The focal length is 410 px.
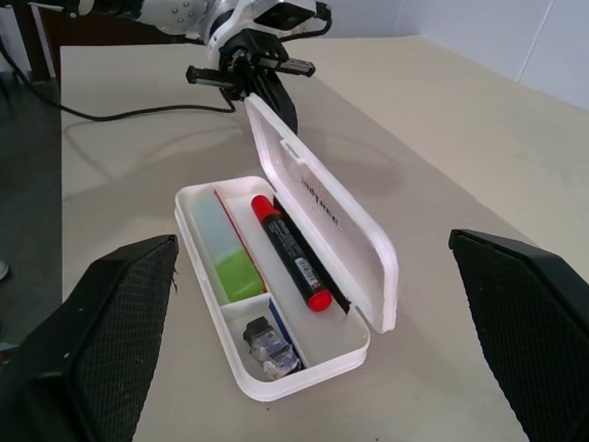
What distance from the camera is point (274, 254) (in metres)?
0.330

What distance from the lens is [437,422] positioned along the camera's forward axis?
0.235 meters

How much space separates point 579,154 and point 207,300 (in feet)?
1.675

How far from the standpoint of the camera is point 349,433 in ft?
0.741

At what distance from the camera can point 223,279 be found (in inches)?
11.09

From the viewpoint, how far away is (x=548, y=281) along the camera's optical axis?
70mm

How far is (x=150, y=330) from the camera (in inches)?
3.22

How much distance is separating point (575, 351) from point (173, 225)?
0.318 metres

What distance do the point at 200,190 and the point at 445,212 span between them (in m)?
0.235

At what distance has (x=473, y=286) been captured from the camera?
0.304ft

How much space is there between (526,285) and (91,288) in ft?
0.254

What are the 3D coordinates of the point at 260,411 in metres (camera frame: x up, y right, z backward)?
(-0.110, -0.020, -0.231)

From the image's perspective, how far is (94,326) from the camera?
6.1cm

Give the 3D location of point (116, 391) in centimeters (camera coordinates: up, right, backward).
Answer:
(-2.9, -3.0, -6.6)

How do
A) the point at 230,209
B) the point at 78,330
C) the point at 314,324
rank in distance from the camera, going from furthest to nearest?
the point at 230,209
the point at 314,324
the point at 78,330

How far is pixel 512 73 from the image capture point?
71.5 cm

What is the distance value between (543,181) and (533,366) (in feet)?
1.526

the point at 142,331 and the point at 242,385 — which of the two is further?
the point at 242,385

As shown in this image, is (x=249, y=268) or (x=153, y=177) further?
(x=153, y=177)

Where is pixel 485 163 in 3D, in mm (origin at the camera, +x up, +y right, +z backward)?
(68, 226, -478)

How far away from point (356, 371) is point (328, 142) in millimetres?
296

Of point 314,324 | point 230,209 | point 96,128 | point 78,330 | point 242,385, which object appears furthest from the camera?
point 96,128
